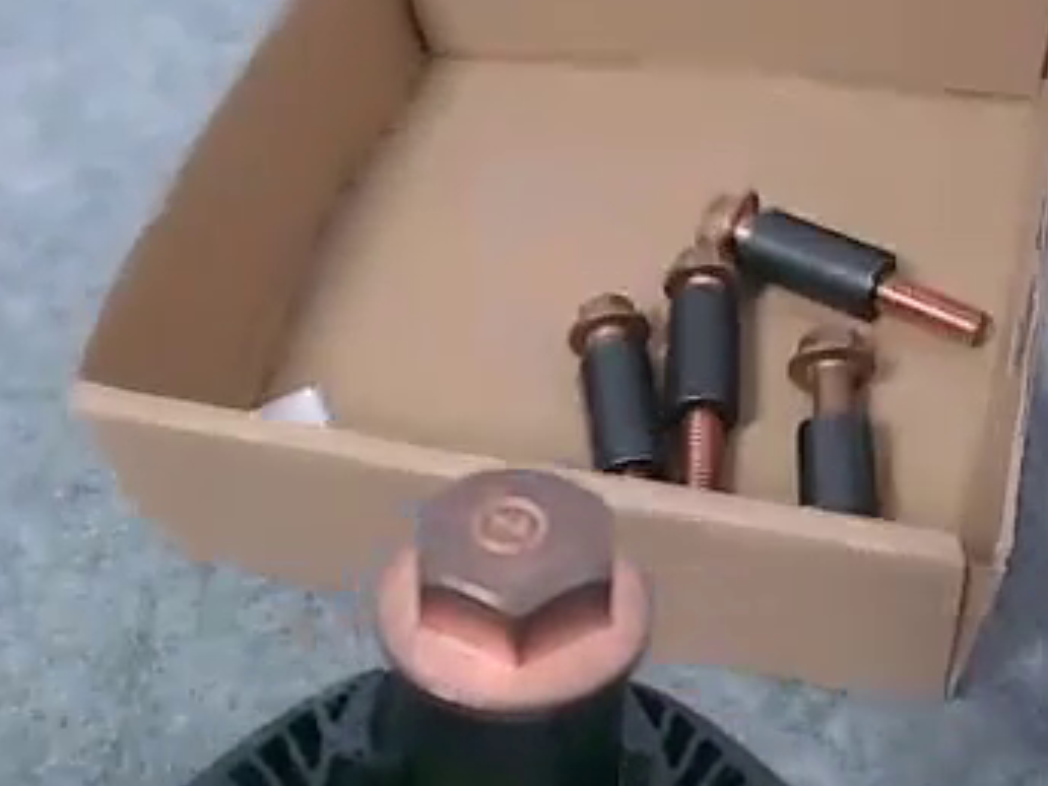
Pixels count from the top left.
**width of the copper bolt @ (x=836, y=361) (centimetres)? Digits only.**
1.9

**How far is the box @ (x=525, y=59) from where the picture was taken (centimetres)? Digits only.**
41.7

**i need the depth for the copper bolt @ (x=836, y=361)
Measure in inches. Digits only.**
12.8

